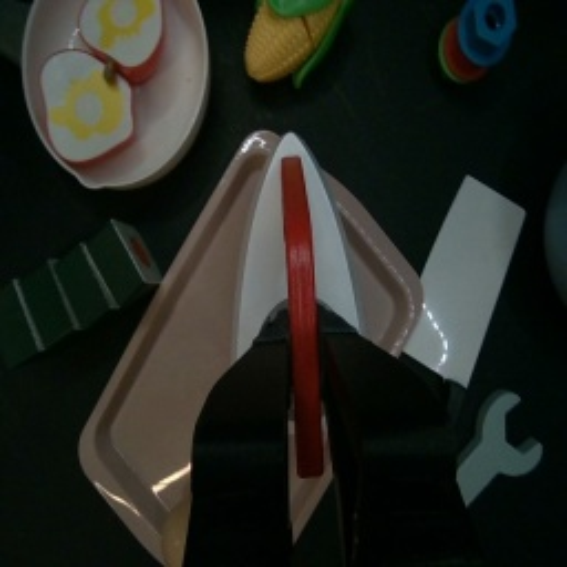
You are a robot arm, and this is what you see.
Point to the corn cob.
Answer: (300,34)
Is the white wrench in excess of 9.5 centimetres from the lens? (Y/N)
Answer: Y
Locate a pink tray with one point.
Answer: (156,410)
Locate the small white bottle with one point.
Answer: Small white bottle not visible
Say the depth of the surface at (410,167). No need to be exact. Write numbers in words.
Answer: Twenty-four centimetres
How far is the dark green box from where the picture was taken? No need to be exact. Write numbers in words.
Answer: Twenty centimetres
